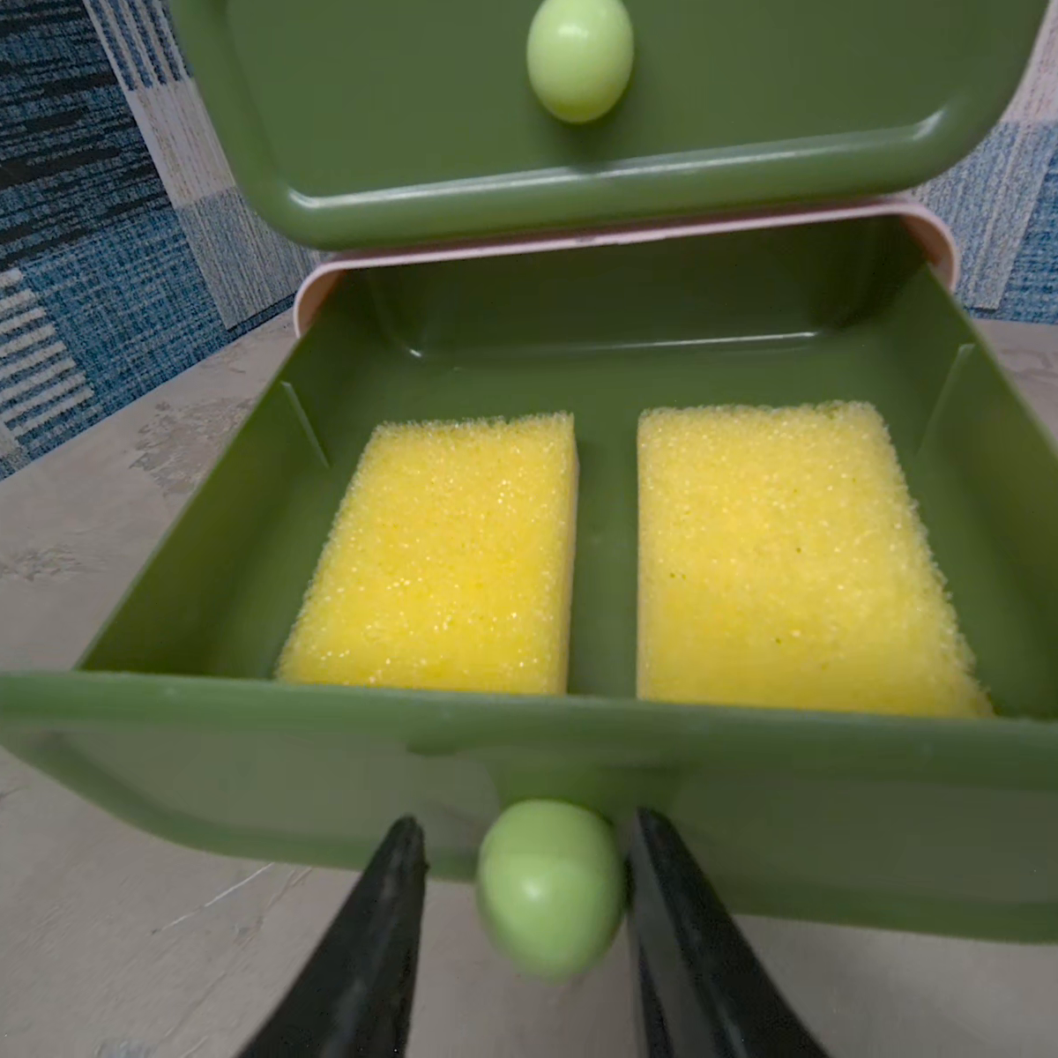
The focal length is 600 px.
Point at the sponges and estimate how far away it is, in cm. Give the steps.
Location: (435, 558)
Edges: (326, 543), (573, 556)
Size in pixels = sqrt((573 - 326)**2 + (556 - 543)**2) = 247 px
Physical size ~ 7.3 cm
Distance from the camera = focal length * physical size / size in pixels = 600 * 7.3 / 247 = 17.7 cm
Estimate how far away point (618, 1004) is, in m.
0.167
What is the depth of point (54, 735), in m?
0.099
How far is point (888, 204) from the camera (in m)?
0.157
